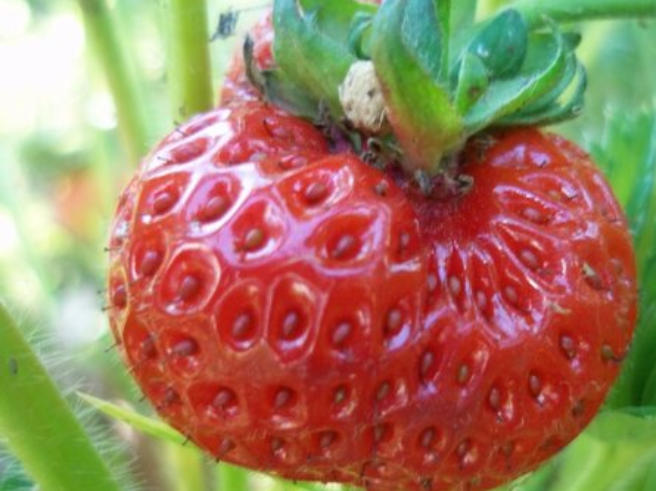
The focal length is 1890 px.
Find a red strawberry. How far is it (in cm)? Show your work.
Pixel: (370, 303)
Edge pixels: (114, 276), (627, 333)
Apparent span = sqrt((627 - 114)^2 + (333 - 276)^2) = 516 px
Physical span: about 3.4 cm
Depth = focal length * physical span / apparent span = 1890 * 3.4 / 516 = 12.5 cm
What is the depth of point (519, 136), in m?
0.130
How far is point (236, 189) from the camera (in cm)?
12.4
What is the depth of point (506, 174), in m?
0.129
